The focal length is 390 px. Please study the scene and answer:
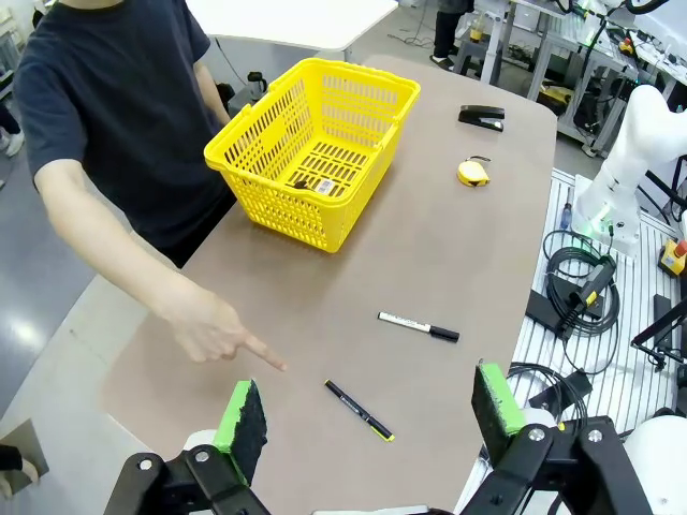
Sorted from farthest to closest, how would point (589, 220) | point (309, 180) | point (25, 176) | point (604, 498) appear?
point (25, 176) → point (589, 220) → point (309, 180) → point (604, 498)

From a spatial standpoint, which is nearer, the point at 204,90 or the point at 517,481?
the point at 517,481

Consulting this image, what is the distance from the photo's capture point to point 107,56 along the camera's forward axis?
1.552ft

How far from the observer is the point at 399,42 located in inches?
117.27

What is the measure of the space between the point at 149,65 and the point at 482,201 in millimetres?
688

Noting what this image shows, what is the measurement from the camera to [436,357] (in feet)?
1.954

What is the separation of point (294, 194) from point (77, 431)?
1.575 meters

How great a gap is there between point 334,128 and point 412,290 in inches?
16.02

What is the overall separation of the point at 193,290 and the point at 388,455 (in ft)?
1.171

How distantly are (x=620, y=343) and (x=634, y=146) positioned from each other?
1.508ft

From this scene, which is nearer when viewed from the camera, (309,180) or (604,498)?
(604,498)

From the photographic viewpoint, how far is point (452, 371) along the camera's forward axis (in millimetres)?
582

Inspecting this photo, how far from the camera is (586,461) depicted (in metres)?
0.077

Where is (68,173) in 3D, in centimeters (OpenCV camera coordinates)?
(-38.6, -12.2, 44.4)

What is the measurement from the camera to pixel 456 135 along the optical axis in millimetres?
882

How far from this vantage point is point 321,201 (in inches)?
20.69

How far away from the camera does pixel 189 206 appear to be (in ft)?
2.644

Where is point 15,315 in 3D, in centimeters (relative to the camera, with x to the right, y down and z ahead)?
(-183.9, 31.6, 162.0)

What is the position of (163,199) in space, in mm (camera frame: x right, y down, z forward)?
(-370, -127, 745)

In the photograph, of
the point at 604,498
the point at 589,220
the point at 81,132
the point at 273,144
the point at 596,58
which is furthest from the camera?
the point at 596,58

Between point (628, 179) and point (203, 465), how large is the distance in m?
1.021

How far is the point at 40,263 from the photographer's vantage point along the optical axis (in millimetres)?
1807

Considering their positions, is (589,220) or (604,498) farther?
(589,220)
